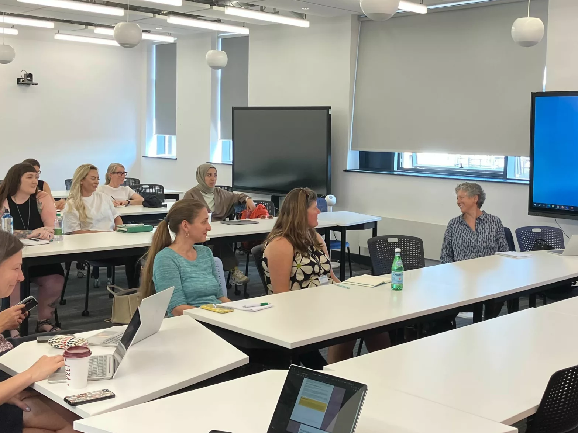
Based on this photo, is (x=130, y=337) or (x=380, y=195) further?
(x=380, y=195)

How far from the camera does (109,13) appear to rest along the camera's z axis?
987 cm

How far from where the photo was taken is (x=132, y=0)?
8398 mm

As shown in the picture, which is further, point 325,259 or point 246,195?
point 246,195

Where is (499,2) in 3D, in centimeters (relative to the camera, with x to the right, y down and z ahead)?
(245, -250, 801)

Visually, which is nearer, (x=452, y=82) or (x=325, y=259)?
(x=325, y=259)

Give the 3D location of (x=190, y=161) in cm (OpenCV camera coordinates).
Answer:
(-174, -98, 1279)

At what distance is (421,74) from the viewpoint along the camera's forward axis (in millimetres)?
9044

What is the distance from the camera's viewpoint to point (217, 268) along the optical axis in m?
4.19

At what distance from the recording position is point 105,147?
13.8m

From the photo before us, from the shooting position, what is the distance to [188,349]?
3.01m

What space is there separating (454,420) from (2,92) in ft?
39.4

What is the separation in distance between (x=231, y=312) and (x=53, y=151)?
34.5ft

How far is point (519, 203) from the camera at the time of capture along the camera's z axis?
802 cm

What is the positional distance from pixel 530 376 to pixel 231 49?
34.0ft

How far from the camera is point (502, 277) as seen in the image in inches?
177

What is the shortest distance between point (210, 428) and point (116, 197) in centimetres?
587

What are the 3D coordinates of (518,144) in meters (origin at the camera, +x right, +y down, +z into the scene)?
(2.67, -0.84, 8.05)

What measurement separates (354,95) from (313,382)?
26.7ft

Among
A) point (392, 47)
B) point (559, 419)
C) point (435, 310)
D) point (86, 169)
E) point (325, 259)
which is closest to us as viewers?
point (559, 419)

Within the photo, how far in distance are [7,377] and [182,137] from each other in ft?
33.7

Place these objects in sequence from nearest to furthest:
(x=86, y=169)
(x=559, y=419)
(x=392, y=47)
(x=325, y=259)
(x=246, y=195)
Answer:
(x=559, y=419) < (x=325, y=259) < (x=86, y=169) < (x=246, y=195) < (x=392, y=47)

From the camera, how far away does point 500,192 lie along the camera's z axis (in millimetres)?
8197
